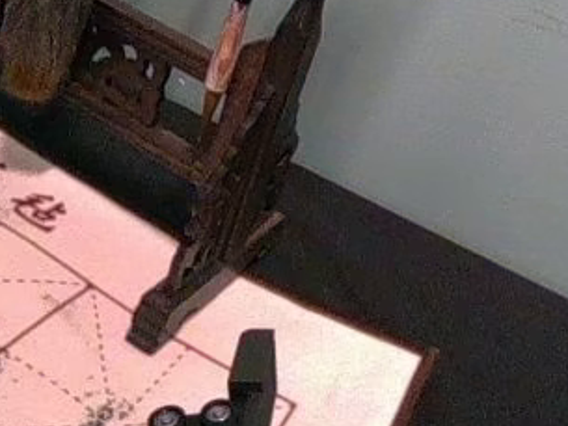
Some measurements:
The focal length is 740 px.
Query: What's the camera's distance to the spot at <466, 26> (centimeters)? Leave out the unit.
Result: 38
Query: Find how much deeper the spot at <483, 298> is than the spot at <203, 149> in this image. Answer in centimeters. Leave out the unit.
Result: 7
Query: Tell me how far it is between the spot at <483, 298> and the spot at <254, 248>. Answer in centimeters. Leave out the unit.
Result: 13
Query: quick check: the spot at <256, 363> or the spot at <107, 387> closer to cam?
Result: spot at <256, 363>
Query: Looking at this photo, what's the depth of the spot at <254, 248> (centimeters)? Leave out the unit.
Result: 35
